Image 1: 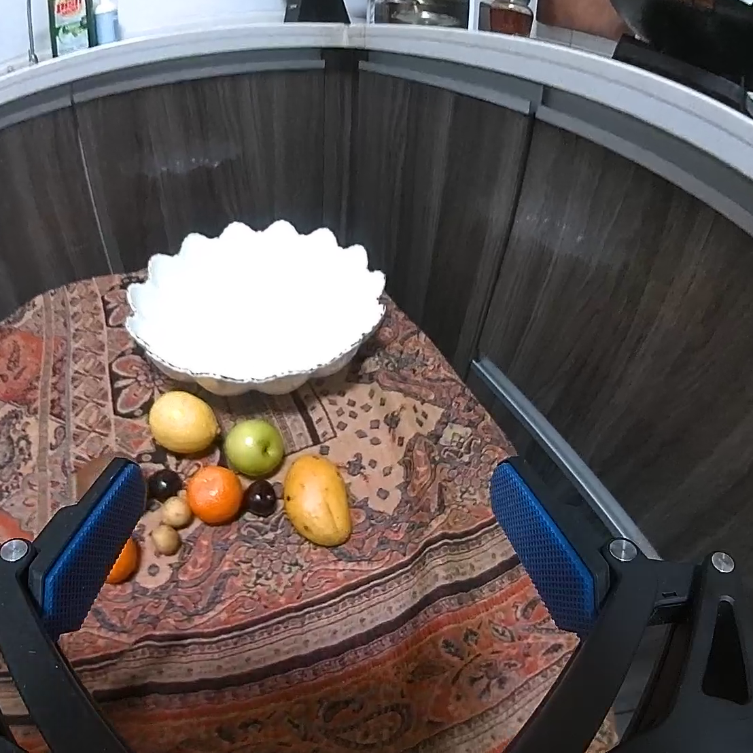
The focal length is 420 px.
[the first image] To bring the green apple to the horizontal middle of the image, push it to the right.
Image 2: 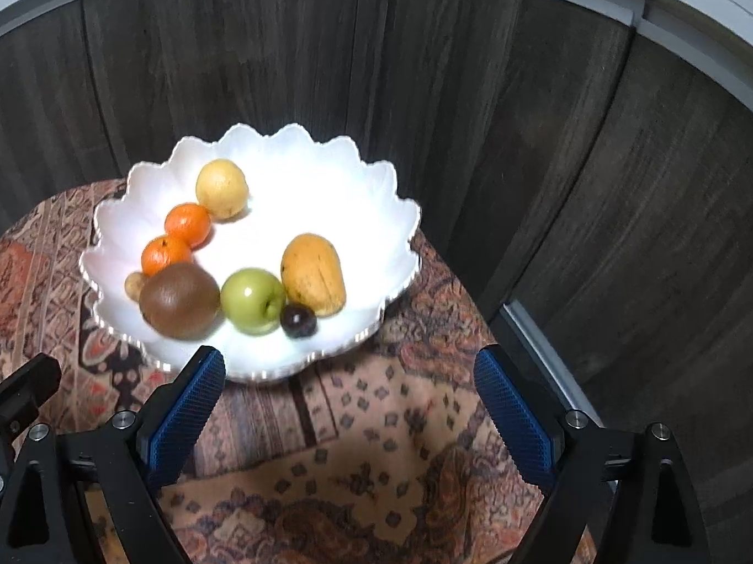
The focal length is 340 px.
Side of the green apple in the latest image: left.
